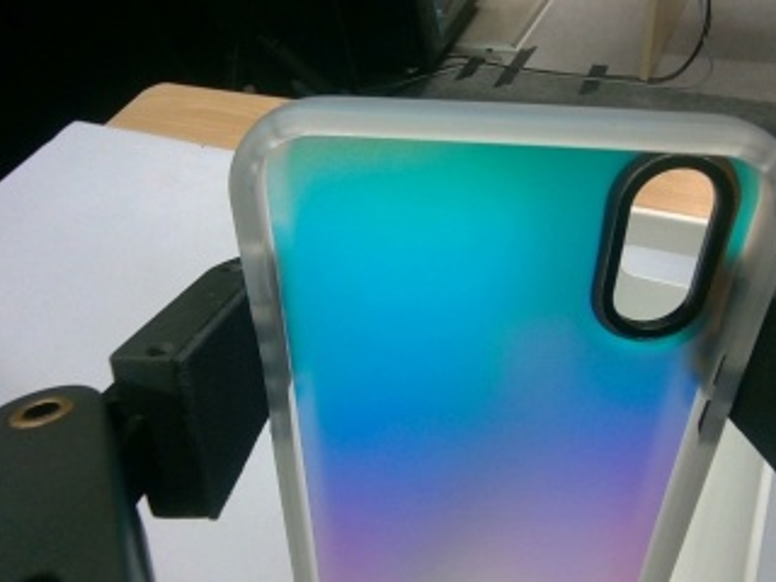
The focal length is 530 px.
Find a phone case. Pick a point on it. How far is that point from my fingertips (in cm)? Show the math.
Where the fingertips would meet: at (492, 321), depth ≈ 11.2 cm
Phone case: at (508, 352), depth ≈ 8.6 cm
Ahead = object depth - fingertip depth = 8.6 - 11.2 = -2.6 cm
Right of the fingertips ≈ 0.1 cm
Down from the fingertips ≈ 0.4 cm
Distance = √(ahead² + right² + down²) = √((-2.6)² + 0.1² + 0.4²) = 2.6 cm
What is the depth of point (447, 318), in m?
0.084
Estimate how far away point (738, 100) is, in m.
1.445
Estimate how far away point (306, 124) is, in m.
0.071
